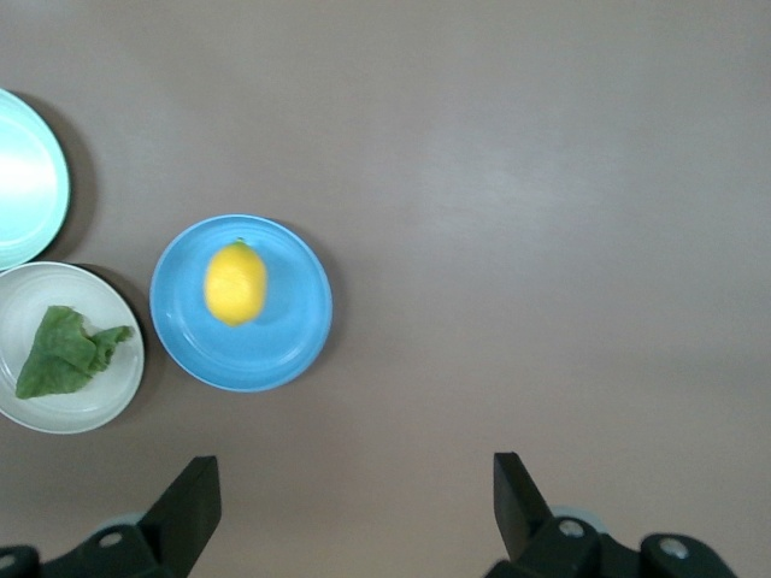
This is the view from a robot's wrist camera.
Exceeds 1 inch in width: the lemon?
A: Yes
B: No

A

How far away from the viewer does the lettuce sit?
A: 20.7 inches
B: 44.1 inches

A

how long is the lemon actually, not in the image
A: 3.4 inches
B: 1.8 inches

A

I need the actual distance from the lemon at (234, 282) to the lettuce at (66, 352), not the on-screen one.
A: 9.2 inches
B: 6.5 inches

A

